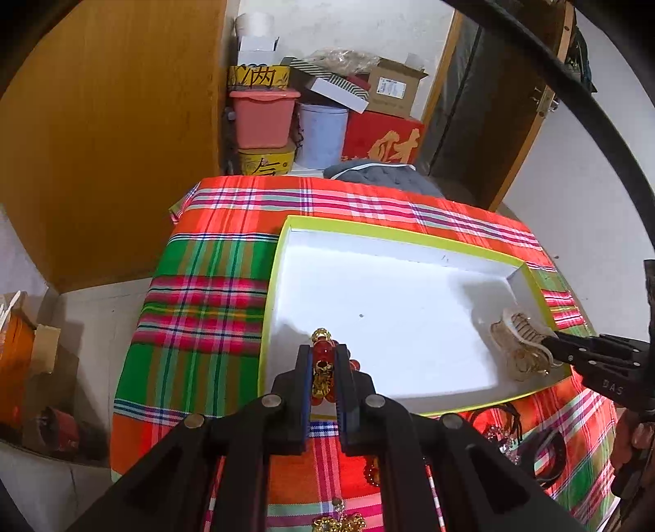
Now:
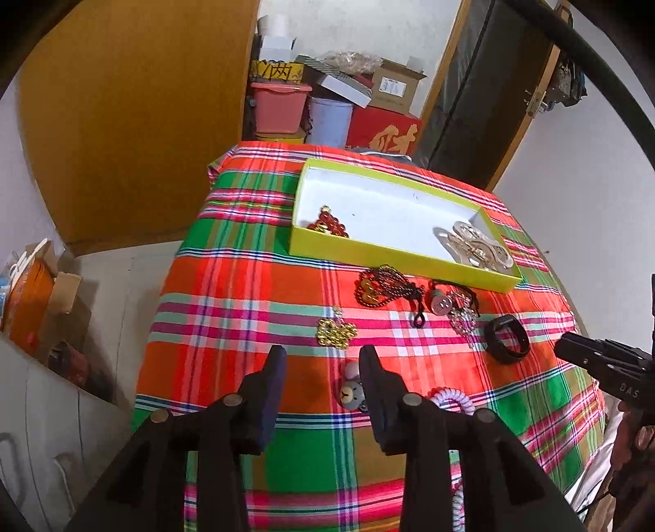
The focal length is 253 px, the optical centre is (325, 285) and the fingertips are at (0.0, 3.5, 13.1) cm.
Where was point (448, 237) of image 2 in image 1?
[491, 327]
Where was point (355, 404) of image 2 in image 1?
out of view
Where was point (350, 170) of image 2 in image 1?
[352, 230]
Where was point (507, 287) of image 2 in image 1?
[553, 385]
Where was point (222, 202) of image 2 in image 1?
[165, 307]
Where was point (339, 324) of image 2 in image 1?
[342, 519]
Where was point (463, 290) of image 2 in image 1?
[505, 412]
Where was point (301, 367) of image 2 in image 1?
out of view
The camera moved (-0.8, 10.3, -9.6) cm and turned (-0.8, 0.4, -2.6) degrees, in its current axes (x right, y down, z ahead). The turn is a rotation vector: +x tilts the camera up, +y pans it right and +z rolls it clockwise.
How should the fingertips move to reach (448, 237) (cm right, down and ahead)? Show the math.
In image 1: (491, 327)
Lens distortion: too large to triangulate
Estimated depth: about 28.0 cm
Right of the camera: about 15.1 cm
Down from the camera: about -5.9 cm
Offset = (right, down, depth) - fingertips = (15.1, -5.9, 28.0) - (0.0, 3.5, 13.1) = (15.1, -9.4, 14.9) cm
Between the fingers? no
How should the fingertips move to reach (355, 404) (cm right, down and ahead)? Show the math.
In image 1: out of view, so can't triangulate
Estimated depth: about 14.9 cm
Right of the camera: about 2.0 cm
Down from the camera: about 7.7 cm
Offset = (right, down, depth) - fingertips = (2.0, 7.7, 14.9) - (0.0, 3.5, 13.1) = (2.0, 4.2, 1.8) cm
Between the fingers? no
